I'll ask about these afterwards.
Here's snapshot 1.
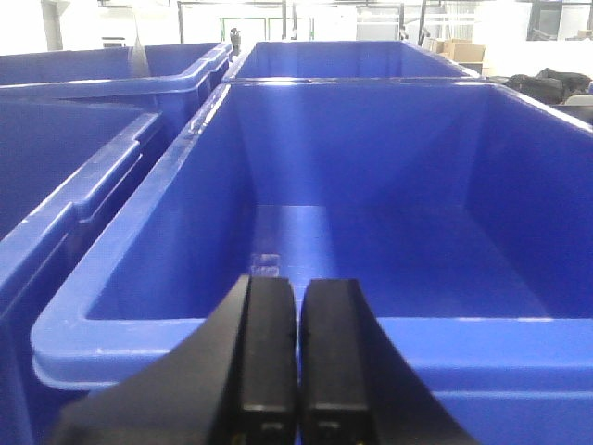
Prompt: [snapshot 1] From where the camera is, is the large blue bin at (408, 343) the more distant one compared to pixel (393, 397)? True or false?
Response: True

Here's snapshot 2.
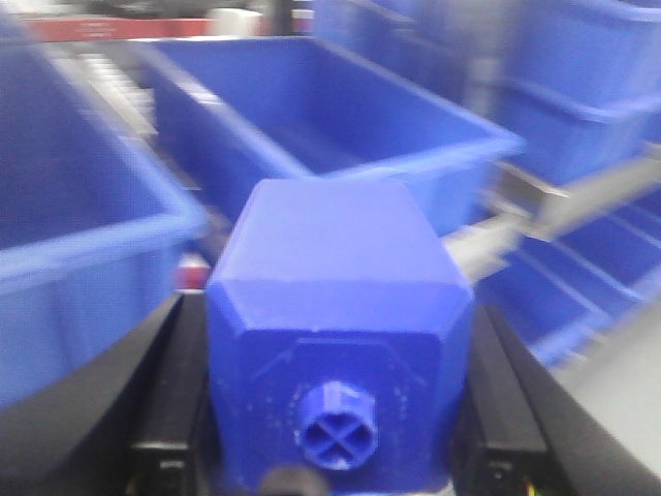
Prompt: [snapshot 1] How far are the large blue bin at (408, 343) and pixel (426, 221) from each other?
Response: 0.455 m

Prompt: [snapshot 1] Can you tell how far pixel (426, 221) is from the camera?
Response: 0.581 m

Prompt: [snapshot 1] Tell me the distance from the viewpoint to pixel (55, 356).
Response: 0.149 m

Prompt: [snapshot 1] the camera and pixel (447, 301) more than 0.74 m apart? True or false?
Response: False

